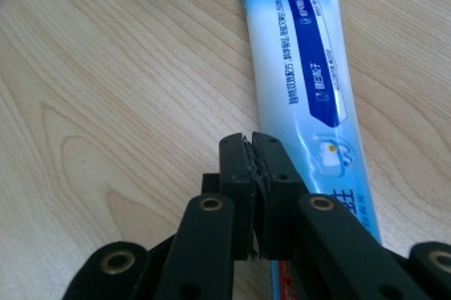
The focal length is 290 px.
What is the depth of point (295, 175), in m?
0.075
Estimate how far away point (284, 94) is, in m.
0.119
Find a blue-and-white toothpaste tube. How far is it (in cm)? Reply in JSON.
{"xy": [304, 89], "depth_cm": 11.6}
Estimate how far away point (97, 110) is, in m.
0.161
